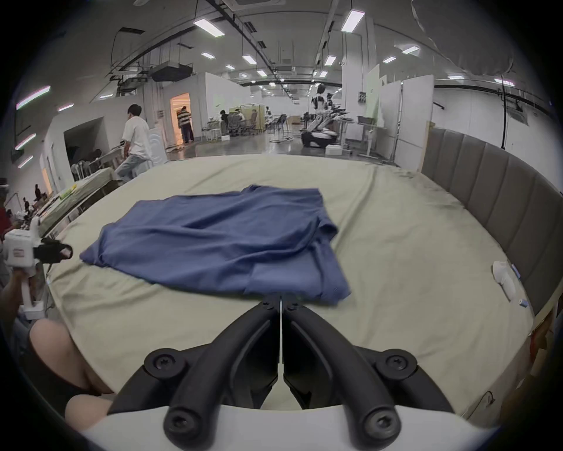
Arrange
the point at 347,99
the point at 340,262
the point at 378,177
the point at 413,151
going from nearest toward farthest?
the point at 340,262 < the point at 378,177 < the point at 413,151 < the point at 347,99

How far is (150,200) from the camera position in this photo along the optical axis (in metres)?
0.489

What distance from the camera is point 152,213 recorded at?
40.4cm

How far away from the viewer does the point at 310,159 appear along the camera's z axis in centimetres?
88.9

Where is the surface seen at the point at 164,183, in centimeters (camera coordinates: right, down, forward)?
(-55.0, -20.0, 64.2)

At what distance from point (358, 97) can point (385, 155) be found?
116.04 inches

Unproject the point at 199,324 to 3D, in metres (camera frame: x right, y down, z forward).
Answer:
(-0.108, 0.131, 0.179)

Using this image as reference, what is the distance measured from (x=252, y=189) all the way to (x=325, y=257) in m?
0.303

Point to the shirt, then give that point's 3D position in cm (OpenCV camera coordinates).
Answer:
[219,240], at (-11.9, 2.8, 30.9)

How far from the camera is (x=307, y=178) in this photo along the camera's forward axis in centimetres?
61.3

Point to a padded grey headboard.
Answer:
[487, 190]

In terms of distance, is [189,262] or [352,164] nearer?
[189,262]

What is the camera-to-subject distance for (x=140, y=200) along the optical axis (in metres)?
0.493

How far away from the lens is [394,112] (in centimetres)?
233.7

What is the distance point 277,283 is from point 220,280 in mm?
86

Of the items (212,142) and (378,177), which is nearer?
(378,177)

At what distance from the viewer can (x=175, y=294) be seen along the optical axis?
21.0cm

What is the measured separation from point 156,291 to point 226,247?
147 millimetres

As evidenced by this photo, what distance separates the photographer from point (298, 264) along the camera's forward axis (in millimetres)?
264
